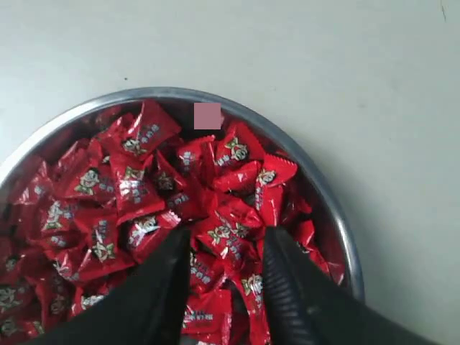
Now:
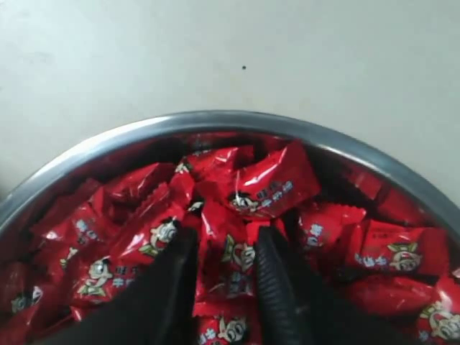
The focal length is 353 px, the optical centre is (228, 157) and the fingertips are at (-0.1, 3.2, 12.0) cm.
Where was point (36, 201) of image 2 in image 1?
[6, 184]
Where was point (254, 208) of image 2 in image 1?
[137, 145]
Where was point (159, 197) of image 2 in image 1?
[80, 157]
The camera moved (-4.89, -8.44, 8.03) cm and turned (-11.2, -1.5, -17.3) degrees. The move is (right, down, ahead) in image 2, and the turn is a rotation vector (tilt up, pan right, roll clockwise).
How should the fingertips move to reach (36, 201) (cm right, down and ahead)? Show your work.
Same point in image 1: (6, 184)
Lens distortion: small
Corrected for the turn = (6, 184) rotated by (11.2, 1.5, 17.3) degrees = (26, 49)
Disparity in y = 49 - 201 = -152 px
Pixels from centre = 49 - 157 = -108 px
Depth = (focal length * move down - pixels from centre * move ahead) / disparity = (353 * (-8.44) - (-108) * 8.03) / (-152) = (-2979.32 - (-867.24)) / (-152) = -2112.08 / (-152) = 13.9 cm
Right of the camera = (x - centre x) * depth / focal length = (36 - 228) * 13.9 / 353 = -7.6 cm
Down from the camera = (y - centre y) * depth / focal length = (201 - 157) * 13.9 / 353 = 1.7 cm
Offset = (right, down, depth) - fingertips = (-7.6, 1.7, 13.9) - (-0.1, 3.2, 12.0) = (-7.5, -1.5, 1.9) cm
Between the fingers? no
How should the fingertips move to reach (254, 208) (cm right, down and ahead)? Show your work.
Same point in image 1: (137, 145)
Lens distortion: small
Corrected for the turn = (137, 145) rotated by (11.2, 1.5, 17.3) degrees = (162, 50)
Disparity in y = 50 - 208 = -158 px
Pixels from centre = 50 - 157 = -107 px
Depth = (focal length * move down - pixels from centre * move ahead) / disparity = (353 * (-8.44) - (-107) * 8.03) / (-158) = (-2979.32 - (-859.21)) / (-158) = -2120.11 / (-158) = 13.4 cm
Right of the camera = (x - centre x) * depth / focal length = (254 - 228) * 13.4 / 353 = 1.0 cm
Down from the camera = (y - centre y) * depth / focal length = (208 - 157) * 13.4 / 353 = 1.9 cm
Offset = (right, down, depth) - fingertips = (1.0, 1.9, 13.4) - (-0.1, 3.2, 12.0) = (1.1, -1.3, 1.4) cm
Between the fingers? no
